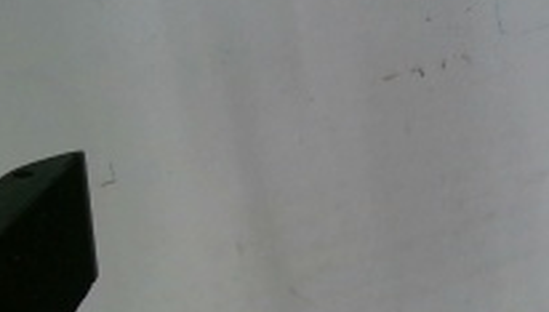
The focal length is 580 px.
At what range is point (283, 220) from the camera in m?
0.22

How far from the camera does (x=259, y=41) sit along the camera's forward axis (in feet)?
0.67

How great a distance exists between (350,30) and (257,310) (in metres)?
0.11

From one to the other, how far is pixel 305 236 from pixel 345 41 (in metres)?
0.07

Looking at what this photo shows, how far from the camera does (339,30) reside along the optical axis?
206mm

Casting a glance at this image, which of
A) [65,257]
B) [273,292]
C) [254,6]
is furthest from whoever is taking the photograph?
[273,292]

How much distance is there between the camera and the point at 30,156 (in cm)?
20.3

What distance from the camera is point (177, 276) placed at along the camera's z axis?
0.22 m

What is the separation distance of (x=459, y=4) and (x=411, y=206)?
7.8 centimetres

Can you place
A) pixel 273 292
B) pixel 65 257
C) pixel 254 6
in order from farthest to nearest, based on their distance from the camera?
pixel 273 292 → pixel 254 6 → pixel 65 257

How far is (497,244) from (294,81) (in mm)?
105

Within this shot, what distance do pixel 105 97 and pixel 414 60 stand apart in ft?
0.37

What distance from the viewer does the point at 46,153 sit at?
0.668ft

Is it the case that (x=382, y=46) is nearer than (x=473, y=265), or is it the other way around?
(x=382, y=46)

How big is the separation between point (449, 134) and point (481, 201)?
0.100 feet

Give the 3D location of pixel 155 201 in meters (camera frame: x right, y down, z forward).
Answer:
(-0.043, 0.016, 0.211)

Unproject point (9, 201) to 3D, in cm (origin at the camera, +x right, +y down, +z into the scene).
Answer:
(-3.7, 0.6, 8.0)

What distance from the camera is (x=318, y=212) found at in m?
0.22

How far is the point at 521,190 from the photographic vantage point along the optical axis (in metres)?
0.23

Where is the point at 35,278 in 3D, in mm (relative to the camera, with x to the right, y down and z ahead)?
(-33, 17, 80)

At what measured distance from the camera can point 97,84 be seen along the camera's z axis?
201 millimetres

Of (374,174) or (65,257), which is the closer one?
(65,257)
